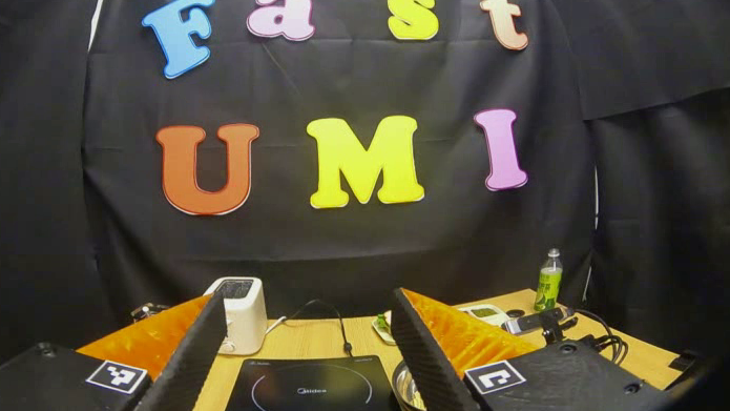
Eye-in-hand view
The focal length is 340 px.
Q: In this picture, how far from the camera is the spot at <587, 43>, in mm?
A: 899 mm
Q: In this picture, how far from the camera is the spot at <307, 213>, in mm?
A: 915 mm
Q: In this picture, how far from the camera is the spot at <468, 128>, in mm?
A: 987 mm
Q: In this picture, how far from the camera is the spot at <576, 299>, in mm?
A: 1020 mm
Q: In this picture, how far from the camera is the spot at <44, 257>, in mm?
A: 559 mm
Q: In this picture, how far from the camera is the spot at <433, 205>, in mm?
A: 976 mm
